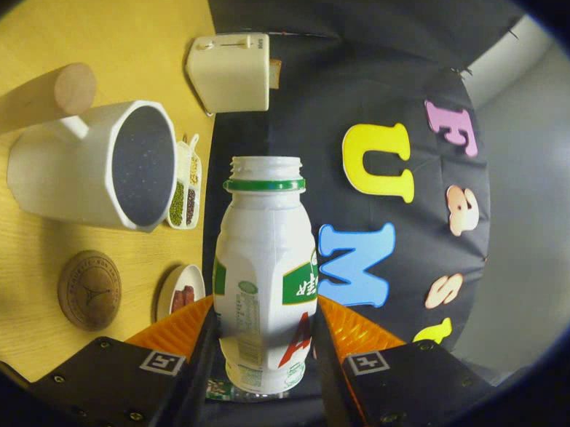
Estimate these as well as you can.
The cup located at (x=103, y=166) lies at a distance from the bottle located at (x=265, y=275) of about 0.078 m.
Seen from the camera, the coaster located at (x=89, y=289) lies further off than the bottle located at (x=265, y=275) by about 0.039 m.
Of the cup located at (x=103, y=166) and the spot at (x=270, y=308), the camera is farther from the spot at (x=270, y=308).
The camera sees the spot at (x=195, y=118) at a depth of 0.460 m.
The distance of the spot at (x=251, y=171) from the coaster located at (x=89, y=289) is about 0.175 m.
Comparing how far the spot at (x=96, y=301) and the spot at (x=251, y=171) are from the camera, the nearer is the spot at (x=251, y=171).
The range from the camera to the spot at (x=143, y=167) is 0.123 m.
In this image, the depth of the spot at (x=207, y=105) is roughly 0.482 m.
